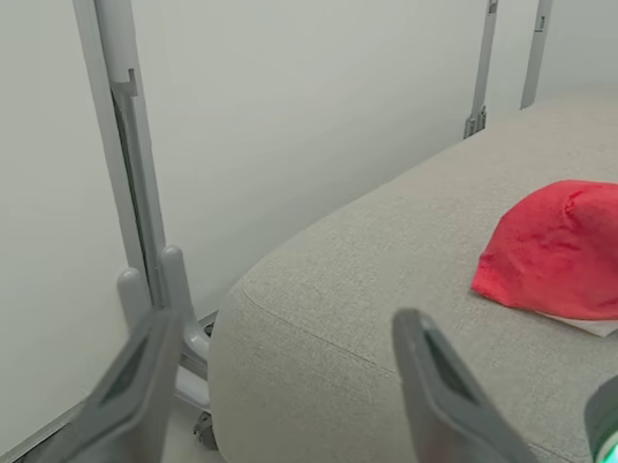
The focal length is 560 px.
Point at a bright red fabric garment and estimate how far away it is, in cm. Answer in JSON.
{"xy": [597, 255], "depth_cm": 44.3}
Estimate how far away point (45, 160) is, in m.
0.659
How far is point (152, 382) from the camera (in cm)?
8.5
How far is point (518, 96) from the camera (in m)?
1.491
